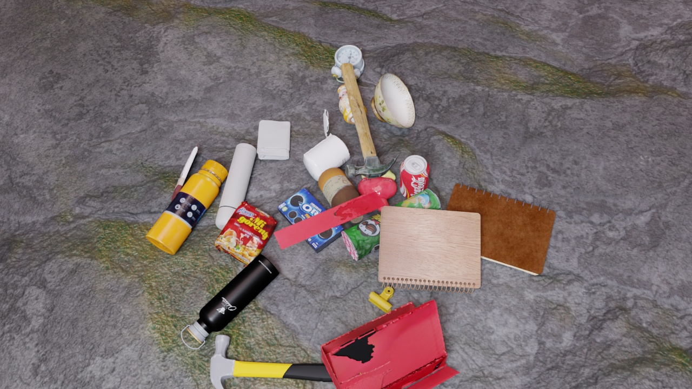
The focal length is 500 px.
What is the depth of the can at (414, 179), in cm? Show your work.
Opposite edges: (413, 155), (413, 195)
Actual size across the line of sight ~ 9.3 cm
Apparent size = 195 - 155 = 40 px
Distance = focal length * actual size / apparent size = 500 * 9.3 / 40 = 116.2 cm
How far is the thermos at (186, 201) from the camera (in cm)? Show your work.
Opposite edges: (218, 162), (158, 247)
Actual size across the line of sight ~ 24.3 cm
Apparent size = sqrt((218 - 158)**2 + (247 - 162)**2) = 104 px
Distance = focal length * actual size / apparent size = 500 * 24.3 / 104 = 116.8 cm
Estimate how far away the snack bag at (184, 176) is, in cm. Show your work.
Opposite edges: (196, 146), (171, 201)
Actual size across the line of sight ~ 14.8 cm
Apparent size = sqrt((196 - 171)**2 + (201 - 146)**2) = 60 px
Distance = focal length * actual size / apparent size = 500 * 14.8 / 60 = 123.3 cm
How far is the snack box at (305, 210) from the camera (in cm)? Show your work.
Opposite edges: (290, 196), (331, 243)
Actual size across the line of sight ~ 14.2 cm
Apparent size = sqrt((331 - 290)**2 + (243 - 196)**2) = 62 px
Distance = focal length * actual size / apparent size = 500 * 14.2 / 62 = 114.5 cm
